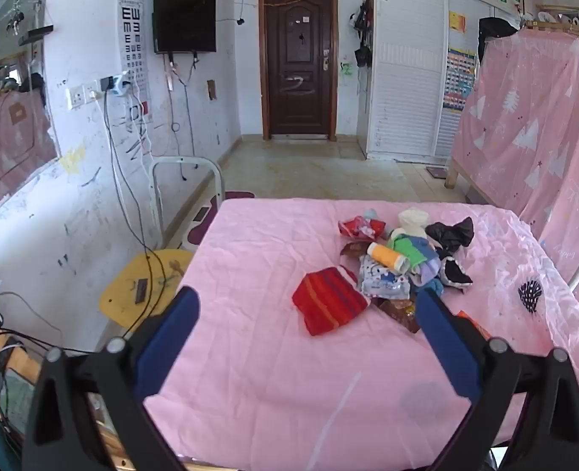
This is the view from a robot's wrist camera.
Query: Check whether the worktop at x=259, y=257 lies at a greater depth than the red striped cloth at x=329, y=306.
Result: yes
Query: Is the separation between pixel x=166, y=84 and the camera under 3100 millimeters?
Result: yes
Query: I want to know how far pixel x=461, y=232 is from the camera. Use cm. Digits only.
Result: 30.5
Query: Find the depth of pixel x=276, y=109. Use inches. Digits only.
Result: 112.9
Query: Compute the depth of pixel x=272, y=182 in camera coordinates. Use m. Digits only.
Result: 2.171
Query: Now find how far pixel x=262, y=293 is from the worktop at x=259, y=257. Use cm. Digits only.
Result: 6.1
